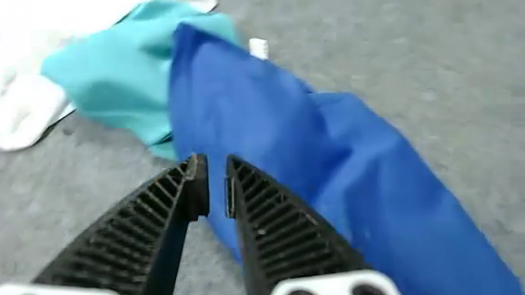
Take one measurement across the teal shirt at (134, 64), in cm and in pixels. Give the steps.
True size: about 12.5 cm
Edge pixels: (102, 122), (171, 0)
Apparent size = sqrt((171 - 102)^2 + (122 - 0)^2) = 140 px
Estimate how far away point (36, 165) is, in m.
0.324
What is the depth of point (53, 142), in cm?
33.3
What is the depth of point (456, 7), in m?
0.398
